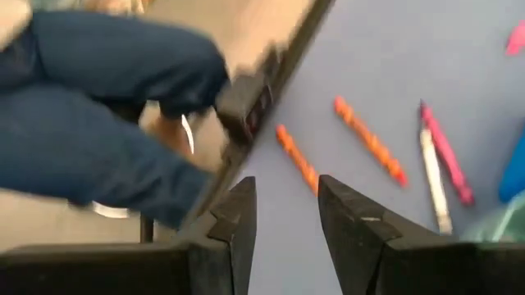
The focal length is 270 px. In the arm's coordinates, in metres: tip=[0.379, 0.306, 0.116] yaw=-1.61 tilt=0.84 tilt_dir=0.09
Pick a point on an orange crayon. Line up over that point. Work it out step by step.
Orange crayon: at (297, 160)
Where the gripper would land: (297, 237)
Offset right in the image ≈ 0.004 m
Offset up in the image ≈ 0.062 m
Image right, in the arm's axes = (cos(yaw), sin(yaw)) = (cos(-1.61), sin(-1.61)) = (-0.039, -0.999)
Image up, in the arm's axes = (-sin(yaw), cos(yaw)) = (0.999, -0.039)
Move = offset right × image right + offset up × image up = 0.004 × (-0.039, -0.999) + 0.062 × (0.999, -0.039) = (0.062, -0.006) m
Goal = tip + move = (0.379, 0.306) + (0.062, -0.006) = (0.441, 0.300) m
Distance to move = √(0.062² + (-0.006)²) = 0.062 m
Lined up before the move (within 0.02 m)? 0.062 ≥ 0.02, so no
